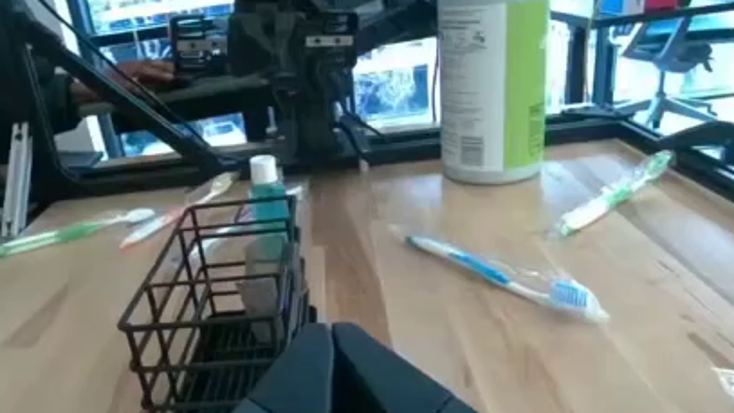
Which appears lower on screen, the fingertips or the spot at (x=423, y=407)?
The spot at (x=423, y=407)
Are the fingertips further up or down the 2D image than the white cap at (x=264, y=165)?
Down
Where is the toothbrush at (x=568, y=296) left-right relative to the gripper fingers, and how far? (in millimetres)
Right: 178 millimetres
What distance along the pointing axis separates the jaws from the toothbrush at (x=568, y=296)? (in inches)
10 inches
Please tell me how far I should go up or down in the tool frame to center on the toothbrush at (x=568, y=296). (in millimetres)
Down: 114 millimetres
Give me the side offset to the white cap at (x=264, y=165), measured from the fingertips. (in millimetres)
Left: 27 millimetres
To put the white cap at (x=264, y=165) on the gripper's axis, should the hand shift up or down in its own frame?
Down
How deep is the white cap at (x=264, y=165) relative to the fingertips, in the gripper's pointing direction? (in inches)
16 inches
